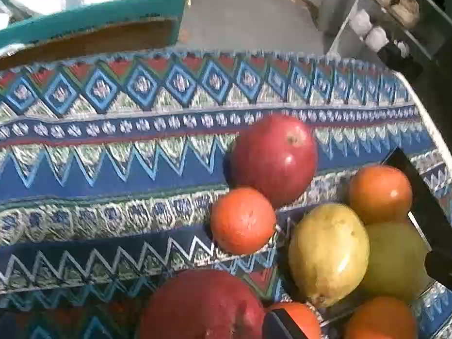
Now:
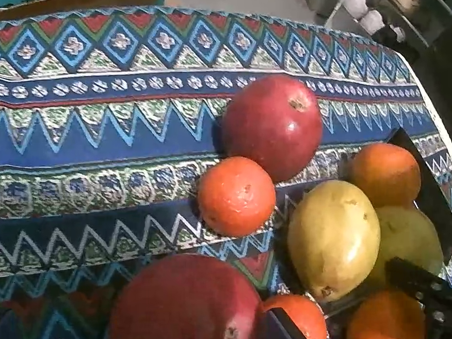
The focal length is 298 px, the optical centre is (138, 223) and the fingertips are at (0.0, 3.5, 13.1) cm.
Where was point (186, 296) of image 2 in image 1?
[200, 304]
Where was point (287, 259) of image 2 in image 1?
[289, 273]
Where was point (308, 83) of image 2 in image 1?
[309, 114]
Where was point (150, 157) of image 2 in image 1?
[170, 189]
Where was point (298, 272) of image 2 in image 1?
[297, 284]
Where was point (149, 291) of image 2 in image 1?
[169, 300]
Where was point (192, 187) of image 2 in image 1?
[206, 214]
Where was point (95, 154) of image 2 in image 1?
[125, 187]
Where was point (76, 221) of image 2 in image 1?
[110, 243]
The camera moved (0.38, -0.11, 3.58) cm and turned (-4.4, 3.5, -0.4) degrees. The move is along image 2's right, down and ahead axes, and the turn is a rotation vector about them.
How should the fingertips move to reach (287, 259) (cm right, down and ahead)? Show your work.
Same point in image 1: (289, 273)
Lens distortion: too large to triangulate
Depth by eye ≈ 18.5 cm
Right of the camera ≈ 10.3 cm
Down from the camera ≈ 2.5 cm
Offset = (right, down, depth) - fingertips = (10.3, 2.5, 18.5) - (0.0, 3.5, 13.1) = (10.3, -1.0, 5.4) cm
Between the fingers? no
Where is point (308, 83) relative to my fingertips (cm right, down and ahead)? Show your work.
Same point in image 1: (309, 114)
Lens distortion: too large to triangulate
Depth by eye ≈ 23.0 cm
Right of the camera ≈ 16.4 cm
Down from the camera ≈ -13.6 cm
Offset = (right, down, depth) - fingertips = (16.4, -13.6, 23.0) - (0.0, 3.5, 13.1) = (16.4, -17.1, 9.9) cm
Between the fingers? no
